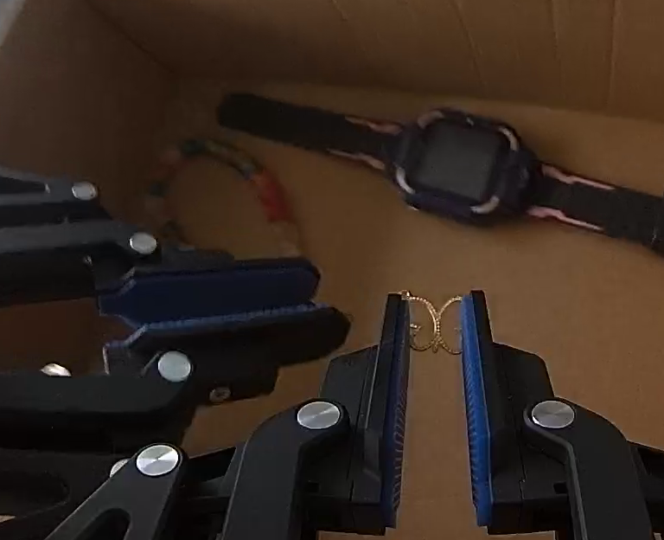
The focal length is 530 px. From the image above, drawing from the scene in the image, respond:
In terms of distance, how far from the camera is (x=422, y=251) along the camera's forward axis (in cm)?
20.6

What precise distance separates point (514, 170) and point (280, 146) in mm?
112

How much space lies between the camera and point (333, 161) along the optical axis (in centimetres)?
23.0

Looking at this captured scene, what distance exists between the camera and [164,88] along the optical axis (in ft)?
0.928

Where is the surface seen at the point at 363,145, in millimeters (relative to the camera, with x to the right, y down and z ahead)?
(13, -52, 219)

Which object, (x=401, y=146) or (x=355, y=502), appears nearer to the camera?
(x=355, y=502)

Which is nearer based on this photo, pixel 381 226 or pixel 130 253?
pixel 130 253

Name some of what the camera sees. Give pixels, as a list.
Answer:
- gold looped earring (436, 326)

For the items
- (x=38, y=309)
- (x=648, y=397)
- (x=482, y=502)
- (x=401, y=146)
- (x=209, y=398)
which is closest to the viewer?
(x=482, y=502)

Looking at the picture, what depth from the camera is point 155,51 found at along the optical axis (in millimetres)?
258

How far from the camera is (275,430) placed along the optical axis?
8.2cm

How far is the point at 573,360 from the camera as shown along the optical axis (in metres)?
0.175

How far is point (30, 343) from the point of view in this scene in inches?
9.40

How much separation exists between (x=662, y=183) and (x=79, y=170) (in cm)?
26.5

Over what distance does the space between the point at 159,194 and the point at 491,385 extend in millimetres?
224

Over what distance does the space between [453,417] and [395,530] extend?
0.054 m

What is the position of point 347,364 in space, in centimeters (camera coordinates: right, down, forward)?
(0.2, 1.8, 10.0)

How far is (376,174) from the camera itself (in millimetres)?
220
